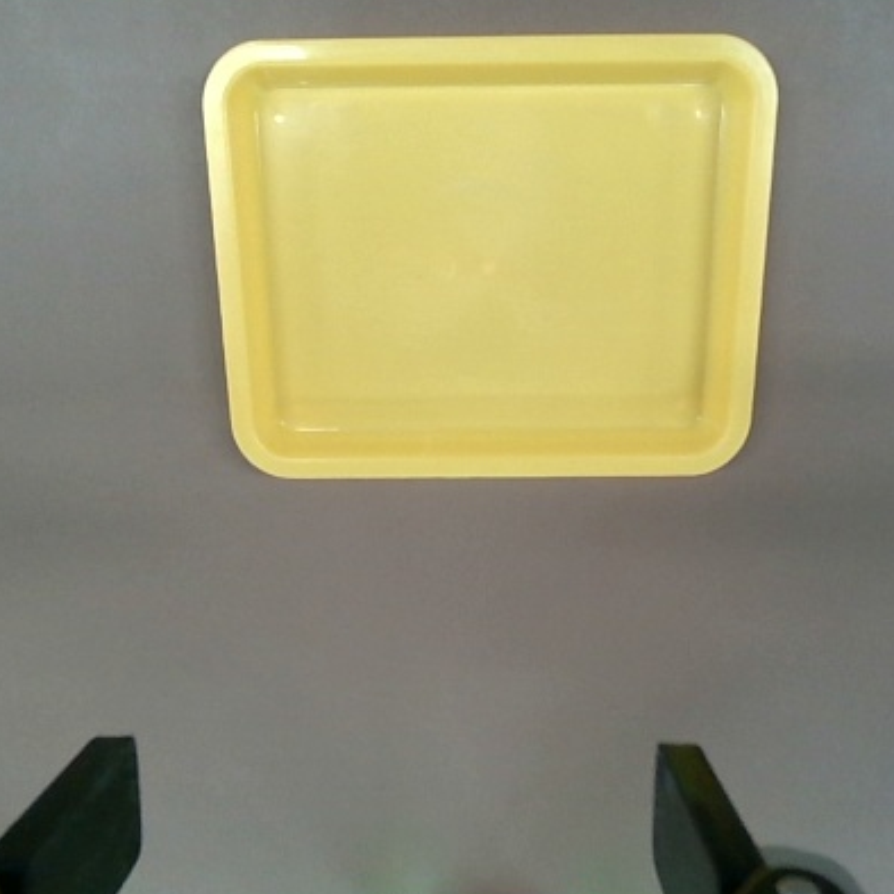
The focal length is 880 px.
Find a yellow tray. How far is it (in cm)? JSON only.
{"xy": [491, 243], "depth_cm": 55.5}
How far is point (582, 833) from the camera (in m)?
0.686
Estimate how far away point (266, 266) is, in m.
0.560
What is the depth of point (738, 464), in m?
0.593
